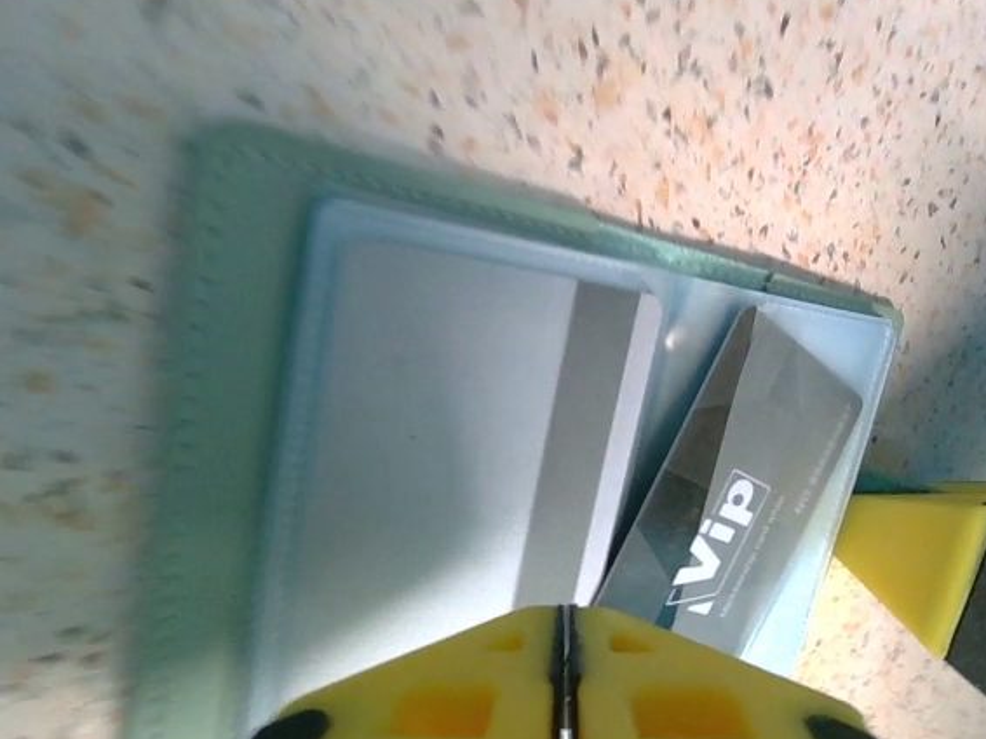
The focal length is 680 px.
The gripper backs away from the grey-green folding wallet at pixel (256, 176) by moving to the right.
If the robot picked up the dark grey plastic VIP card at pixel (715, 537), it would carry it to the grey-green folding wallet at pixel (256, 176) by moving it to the left in the frame.
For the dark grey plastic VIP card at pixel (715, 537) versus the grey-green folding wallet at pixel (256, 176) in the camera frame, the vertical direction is down.
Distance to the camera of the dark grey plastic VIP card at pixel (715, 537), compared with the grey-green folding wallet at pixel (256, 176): farther.
